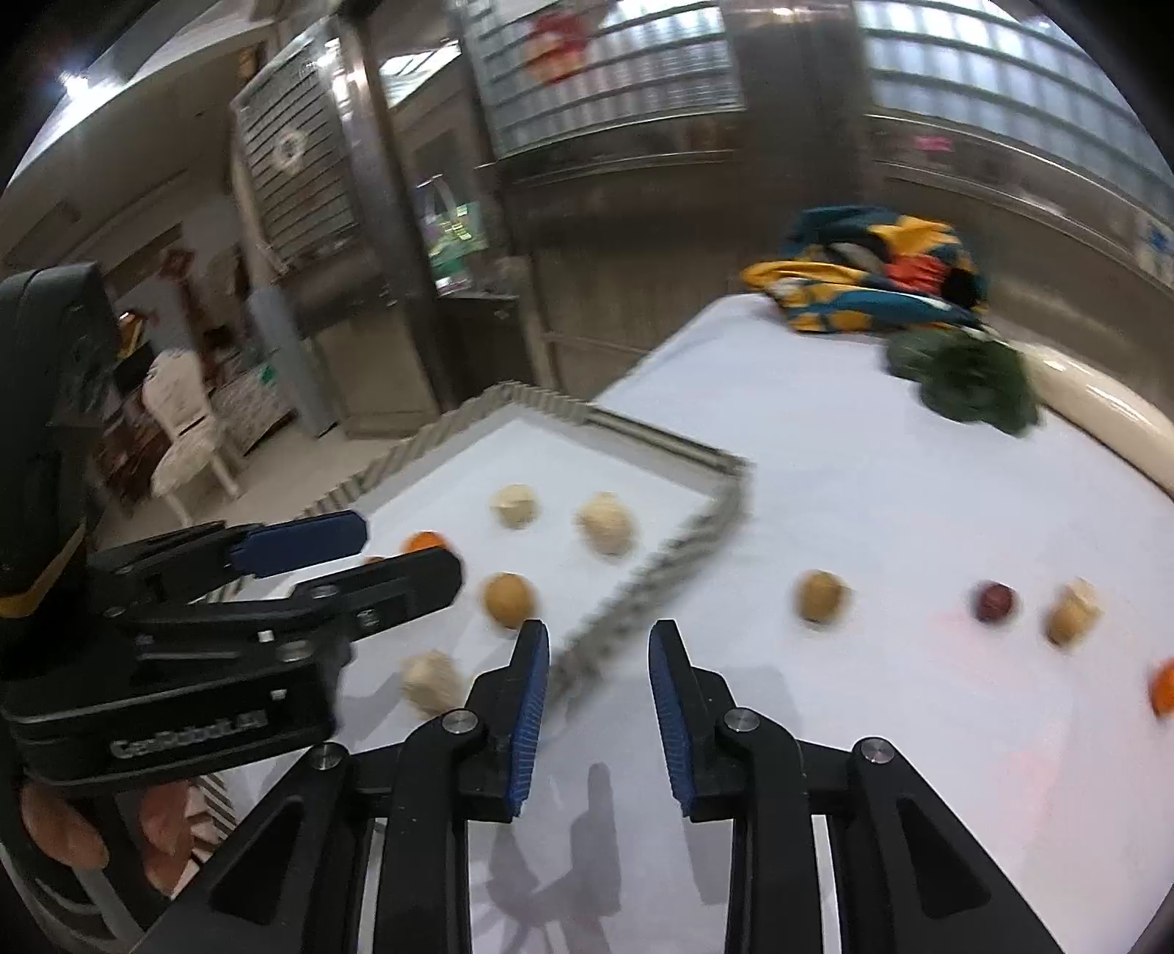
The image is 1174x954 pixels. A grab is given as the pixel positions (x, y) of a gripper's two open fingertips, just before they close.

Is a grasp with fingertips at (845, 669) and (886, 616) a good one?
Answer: No

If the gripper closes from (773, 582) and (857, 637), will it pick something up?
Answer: Yes

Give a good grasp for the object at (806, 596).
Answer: [[763, 610], [869, 597]]

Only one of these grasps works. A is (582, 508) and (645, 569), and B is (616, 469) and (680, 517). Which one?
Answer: A

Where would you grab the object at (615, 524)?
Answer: [[583, 558], [636, 516]]

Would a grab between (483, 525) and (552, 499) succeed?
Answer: Yes

